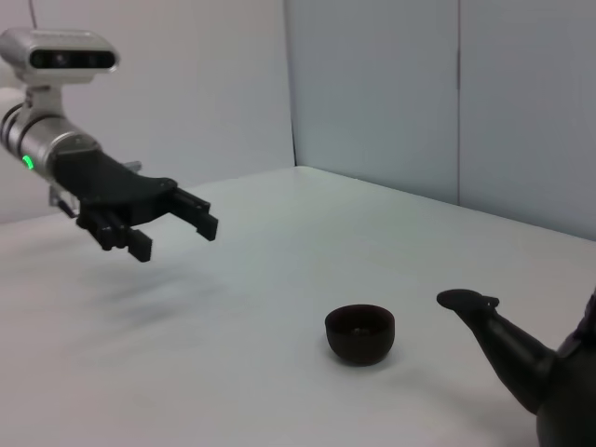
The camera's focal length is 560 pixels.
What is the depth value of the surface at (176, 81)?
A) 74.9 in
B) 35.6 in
B) 35.6 in
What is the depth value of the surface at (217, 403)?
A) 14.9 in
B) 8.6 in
A) 14.9 in
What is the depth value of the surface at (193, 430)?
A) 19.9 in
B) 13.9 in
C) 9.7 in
B) 13.9 in
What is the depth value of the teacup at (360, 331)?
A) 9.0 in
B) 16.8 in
B) 16.8 in
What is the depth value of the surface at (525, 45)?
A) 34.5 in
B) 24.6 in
B) 24.6 in
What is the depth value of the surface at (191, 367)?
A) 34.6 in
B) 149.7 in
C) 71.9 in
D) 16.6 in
D) 16.6 in
